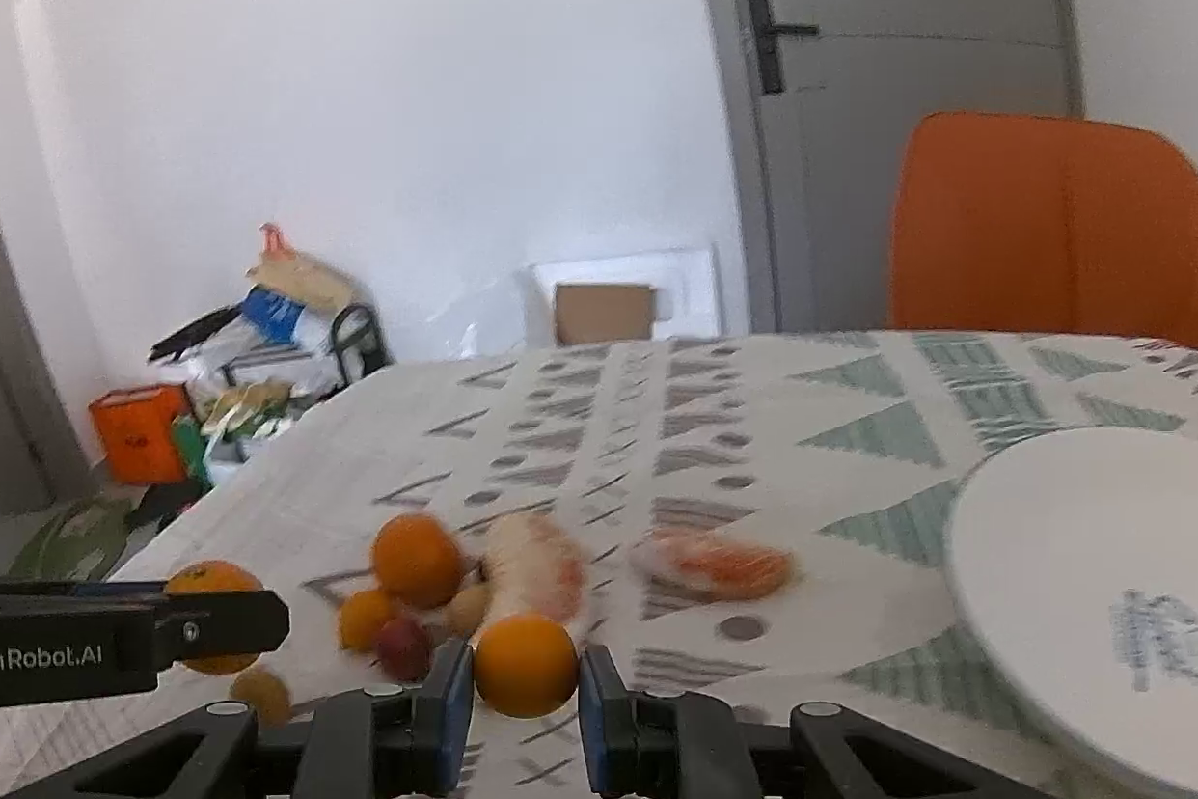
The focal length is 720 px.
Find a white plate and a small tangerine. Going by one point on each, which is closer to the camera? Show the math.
White plate: pixel (1119, 603), depth ≈ 20.7 cm
Small tangerine: pixel (526, 663), depth ≈ 12.2 cm
Comparison: 12.2 < 20.7
Closer: small tangerine
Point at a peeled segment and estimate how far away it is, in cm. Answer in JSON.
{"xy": [714, 566], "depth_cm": 27.3}
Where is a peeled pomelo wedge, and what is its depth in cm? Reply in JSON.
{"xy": [537, 569], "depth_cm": 27.4}
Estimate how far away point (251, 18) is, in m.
1.57
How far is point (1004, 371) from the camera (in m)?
0.39
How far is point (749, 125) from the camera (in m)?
1.42
